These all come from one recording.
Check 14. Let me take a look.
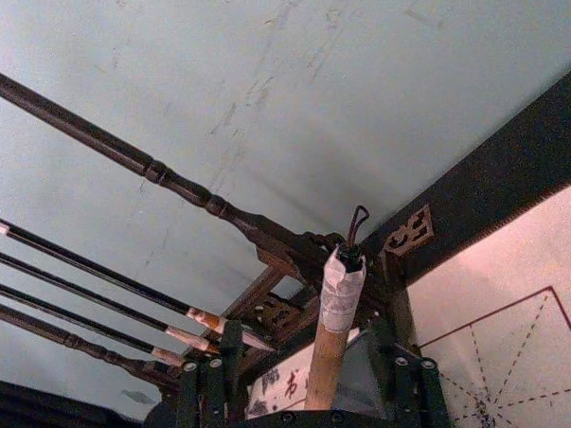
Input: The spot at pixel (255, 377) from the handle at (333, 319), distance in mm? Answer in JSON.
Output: {"result_mm": 340}
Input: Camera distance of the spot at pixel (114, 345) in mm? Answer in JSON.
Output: {"result_mm": 655}
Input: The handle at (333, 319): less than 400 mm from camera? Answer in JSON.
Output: {"result": true}
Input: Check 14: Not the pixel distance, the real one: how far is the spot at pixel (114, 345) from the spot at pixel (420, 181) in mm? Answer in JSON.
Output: {"result_mm": 592}
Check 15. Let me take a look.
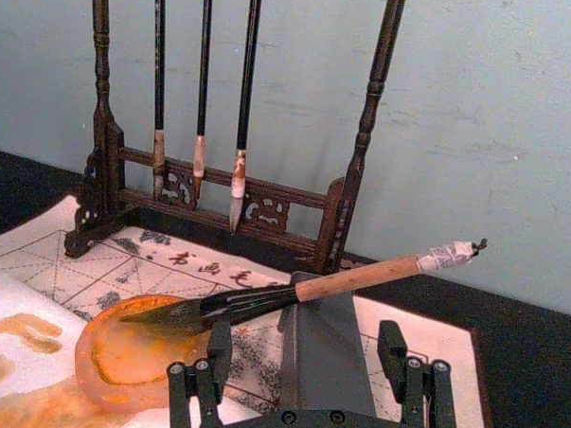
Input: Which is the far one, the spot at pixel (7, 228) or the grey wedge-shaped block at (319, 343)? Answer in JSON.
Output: {"result": "spot at pixel (7, 228)"}
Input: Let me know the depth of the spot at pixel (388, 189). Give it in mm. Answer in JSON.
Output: {"result_mm": 426}
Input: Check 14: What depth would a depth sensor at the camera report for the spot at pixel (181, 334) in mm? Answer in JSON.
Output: {"result_mm": 315}
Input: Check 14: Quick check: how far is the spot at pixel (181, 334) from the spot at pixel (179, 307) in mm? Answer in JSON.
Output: {"result_mm": 42}
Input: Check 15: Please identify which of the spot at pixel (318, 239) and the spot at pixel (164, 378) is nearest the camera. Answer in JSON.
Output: {"result": "spot at pixel (164, 378)"}
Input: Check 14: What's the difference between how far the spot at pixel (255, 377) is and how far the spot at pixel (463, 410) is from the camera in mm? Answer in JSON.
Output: {"result_mm": 244}
